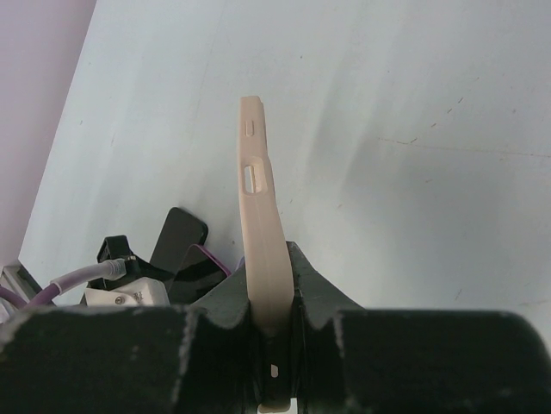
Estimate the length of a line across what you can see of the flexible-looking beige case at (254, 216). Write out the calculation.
Real span ≈ 1.2 cm
Edges: (241, 218), (278, 214)
Span in pixels = √((278 - 241)² + (218 - 214)²) = 37 px
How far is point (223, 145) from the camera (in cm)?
41.7
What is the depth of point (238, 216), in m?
0.384
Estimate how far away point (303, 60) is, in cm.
36.7
